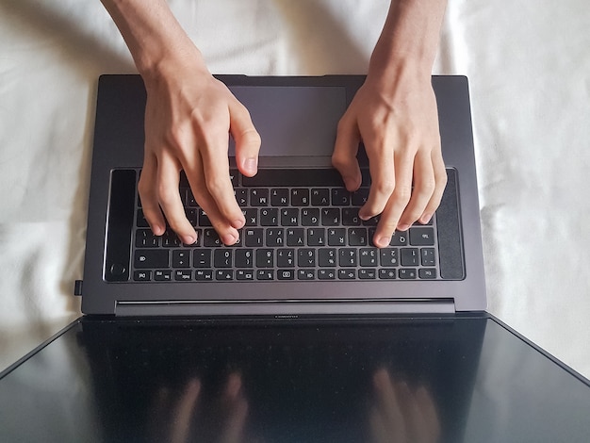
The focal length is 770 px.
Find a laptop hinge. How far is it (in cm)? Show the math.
Location: (285, 307)
Endpoints: (115, 307), (454, 307)
Size in pixels = 454 - 115 = 339 px
Real size ≈ 30.1 cm
Depth = focal length * real size / size in pixels = 770 * 30.1 / 339 = 68.4 cm
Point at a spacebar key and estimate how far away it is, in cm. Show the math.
Location: (294, 177)
Endpoints: (242, 178), (341, 177)
Size in pixels = sqrt((341 - 242)^2 + (178 - 177)^2) = 99 px
Real size ≈ 9.1 cm
Depth = focal length * real size / size in pixels = 770 * 9.1 / 99 = 70.8 cm
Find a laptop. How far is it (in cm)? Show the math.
Location: (279, 217)
Endpoints: (90, 214), (477, 222)
Size in pixels = sqrt((477 - 90)^2 + (222 - 214)^2) = 387 px
Real size ≈ 34.9 cm
Depth = focal length * real size / size in pixels = 770 * 34.9 / 387 = 69.4 cm
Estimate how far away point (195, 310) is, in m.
0.684
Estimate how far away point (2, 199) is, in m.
0.728
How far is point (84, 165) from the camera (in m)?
0.732
